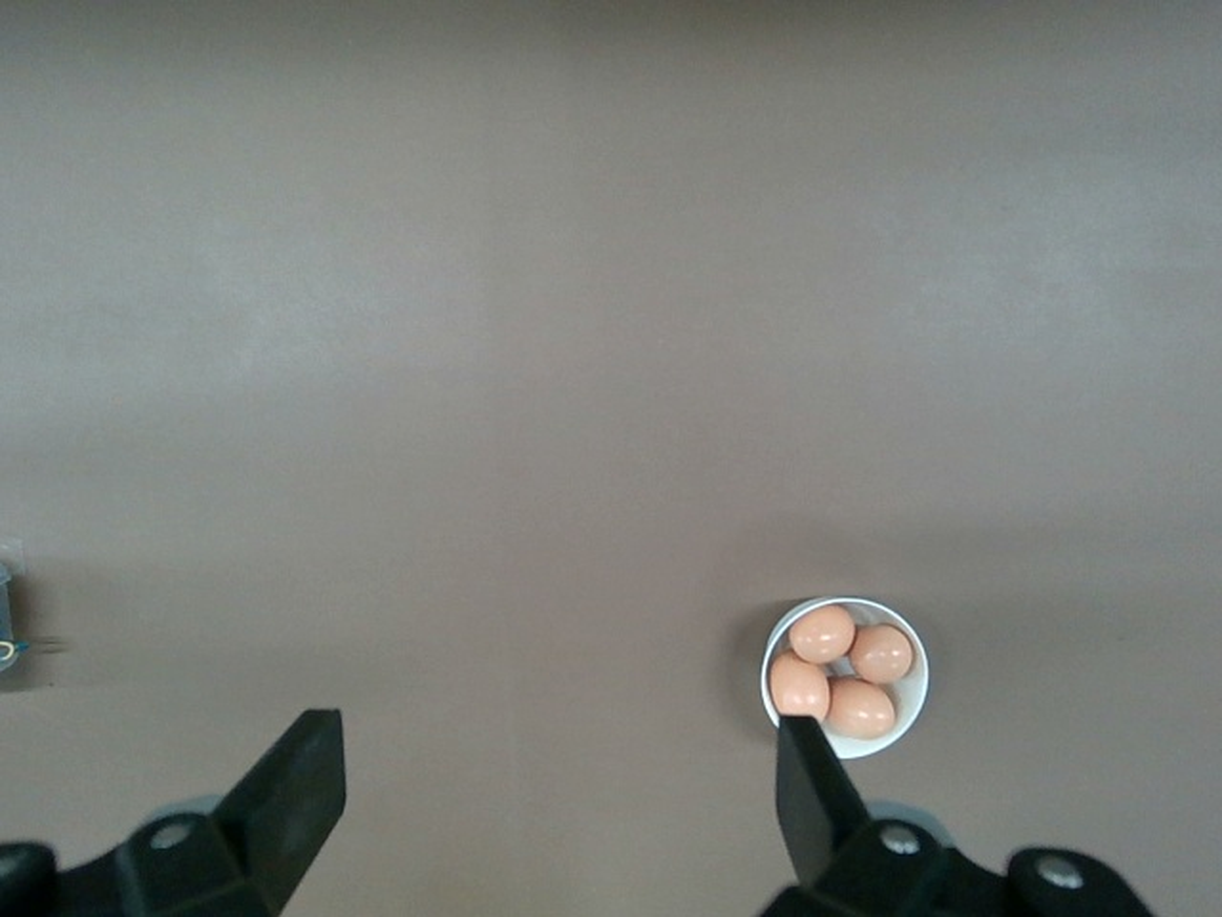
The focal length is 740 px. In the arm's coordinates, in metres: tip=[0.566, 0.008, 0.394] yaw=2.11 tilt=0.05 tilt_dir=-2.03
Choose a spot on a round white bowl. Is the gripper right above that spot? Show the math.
Round white bowl: at (917, 703)
Where the gripper would land: (610, 501)
Error right in the picture ≈ 0.218 m
Error up in the picture ≈ -0.143 m
Picture right, in the arm's axes = (cos(yaw), sin(yaw)) = (cos(2.11), sin(2.11)) = (-0.513, 0.858)
Picture up, in the arm's axes = (-sin(yaw), cos(yaw)) = (-0.858, -0.513)
Move = error right × picture right + error up × picture up = 0.218 × (-0.513, 0.858) + (-0.143) × (-0.858, -0.513) = (0.011, 0.260) m
Goal = tip + move = (0.566, 0.008) + (0.011, 0.260) = (0.577, 0.268) m
Distance to move = √(0.011² + 0.260²) = 0.260 m
Lined up (within 0.02 m)? 0.260 ≥ 0.02, so no
